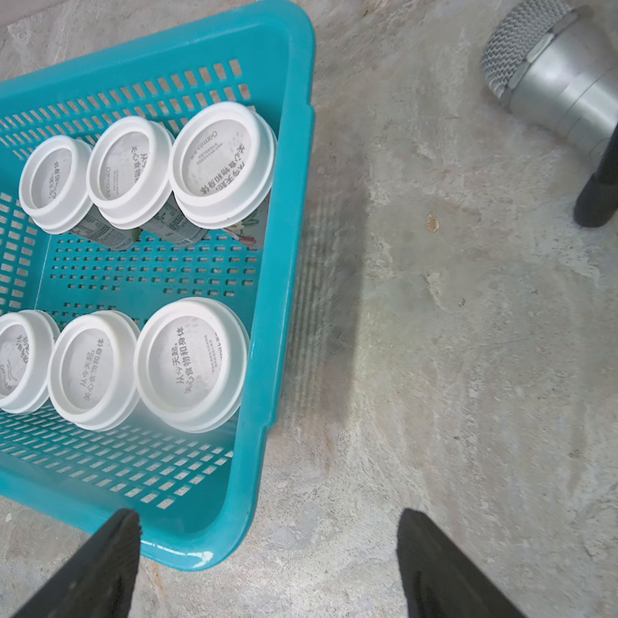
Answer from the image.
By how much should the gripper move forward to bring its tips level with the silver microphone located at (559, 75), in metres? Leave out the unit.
0.161
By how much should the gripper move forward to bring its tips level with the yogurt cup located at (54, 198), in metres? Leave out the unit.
0.225
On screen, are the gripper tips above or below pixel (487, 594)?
above
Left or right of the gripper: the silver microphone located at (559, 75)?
right
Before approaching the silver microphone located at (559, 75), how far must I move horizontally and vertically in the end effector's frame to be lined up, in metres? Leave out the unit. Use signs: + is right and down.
[0.154, -0.117]
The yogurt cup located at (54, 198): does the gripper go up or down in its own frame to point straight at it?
up
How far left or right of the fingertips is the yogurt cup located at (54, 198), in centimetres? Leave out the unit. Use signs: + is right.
-17.3
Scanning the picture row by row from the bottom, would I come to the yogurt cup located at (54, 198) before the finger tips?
no
